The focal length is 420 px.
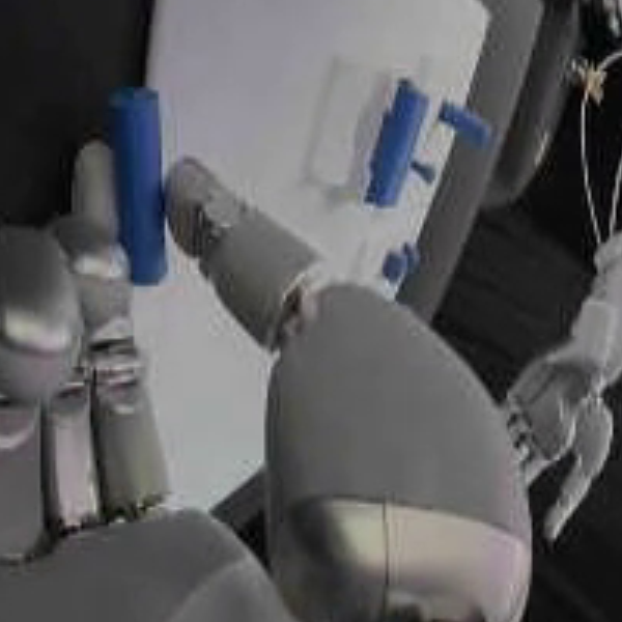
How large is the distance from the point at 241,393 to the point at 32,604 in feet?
0.74

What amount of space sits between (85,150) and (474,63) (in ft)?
1.27

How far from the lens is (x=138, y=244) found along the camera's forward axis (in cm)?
12.4

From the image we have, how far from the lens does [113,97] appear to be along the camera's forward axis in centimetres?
10.2

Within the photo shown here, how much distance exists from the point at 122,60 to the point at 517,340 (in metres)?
2.00

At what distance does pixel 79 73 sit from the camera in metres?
0.10

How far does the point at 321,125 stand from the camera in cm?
21.1

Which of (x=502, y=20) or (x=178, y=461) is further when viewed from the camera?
(x=502, y=20)

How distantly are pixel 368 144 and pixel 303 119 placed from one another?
76 millimetres

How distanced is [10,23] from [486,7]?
0.41 metres

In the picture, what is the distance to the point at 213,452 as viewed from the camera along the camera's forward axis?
294 mm

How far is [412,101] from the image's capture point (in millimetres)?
222

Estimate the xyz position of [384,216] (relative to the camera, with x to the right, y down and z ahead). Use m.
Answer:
(0.060, -0.059, 0.336)

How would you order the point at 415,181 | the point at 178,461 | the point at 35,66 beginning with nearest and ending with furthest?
the point at 35,66, the point at 178,461, the point at 415,181

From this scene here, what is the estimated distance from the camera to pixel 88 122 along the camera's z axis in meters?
0.11

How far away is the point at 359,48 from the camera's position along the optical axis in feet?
0.68

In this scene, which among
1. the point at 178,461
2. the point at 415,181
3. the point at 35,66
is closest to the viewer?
the point at 35,66

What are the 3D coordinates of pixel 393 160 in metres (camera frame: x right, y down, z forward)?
(0.049, -0.067, 0.237)

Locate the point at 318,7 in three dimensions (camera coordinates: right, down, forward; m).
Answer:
(0.009, -0.105, 0.168)

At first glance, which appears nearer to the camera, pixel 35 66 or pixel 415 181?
pixel 35 66

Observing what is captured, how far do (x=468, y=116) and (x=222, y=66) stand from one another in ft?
0.80

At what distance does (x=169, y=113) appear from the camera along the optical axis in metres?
0.13
